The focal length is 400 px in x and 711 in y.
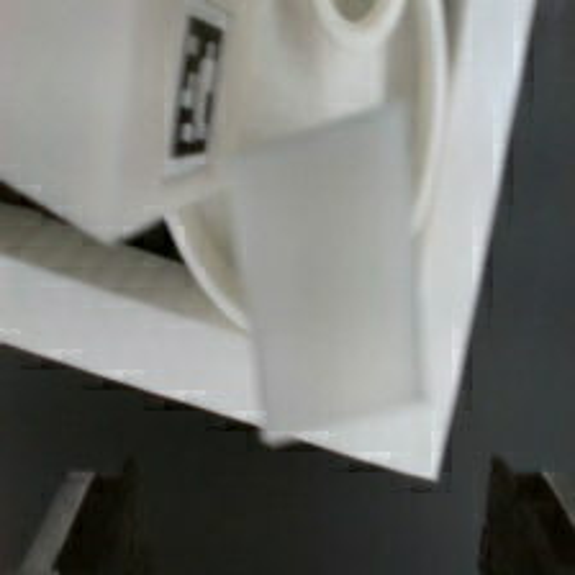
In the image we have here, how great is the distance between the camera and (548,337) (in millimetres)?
182

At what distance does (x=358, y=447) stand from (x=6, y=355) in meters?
0.16

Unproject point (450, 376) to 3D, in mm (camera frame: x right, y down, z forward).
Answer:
(60, 20, 153)

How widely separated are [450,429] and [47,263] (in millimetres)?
175

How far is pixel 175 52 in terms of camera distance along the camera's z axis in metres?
0.09

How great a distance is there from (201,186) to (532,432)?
6.62 inches

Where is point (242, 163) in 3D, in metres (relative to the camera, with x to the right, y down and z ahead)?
(-0.009, -0.013, 0.077)

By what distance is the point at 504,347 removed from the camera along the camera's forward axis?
183mm

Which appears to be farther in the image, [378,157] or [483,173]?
[483,173]

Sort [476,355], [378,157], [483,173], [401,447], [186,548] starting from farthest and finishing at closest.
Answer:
1. [186,548]
2. [476,355]
3. [401,447]
4. [483,173]
5. [378,157]

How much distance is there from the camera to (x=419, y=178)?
142mm

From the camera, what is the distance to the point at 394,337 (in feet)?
0.28

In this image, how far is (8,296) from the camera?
0.15 m

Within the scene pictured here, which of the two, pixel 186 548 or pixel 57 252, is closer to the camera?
pixel 57 252

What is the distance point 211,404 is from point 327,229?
93 mm

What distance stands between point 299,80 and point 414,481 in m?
0.12

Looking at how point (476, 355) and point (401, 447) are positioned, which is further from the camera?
point (476, 355)

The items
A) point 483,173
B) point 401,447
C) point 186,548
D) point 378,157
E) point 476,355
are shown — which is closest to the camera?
point 378,157

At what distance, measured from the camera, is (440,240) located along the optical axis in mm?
143

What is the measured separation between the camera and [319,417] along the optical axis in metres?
0.09

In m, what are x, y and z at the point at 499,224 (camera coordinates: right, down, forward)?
(0.088, -0.014, 0.172)

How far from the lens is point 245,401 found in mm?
157
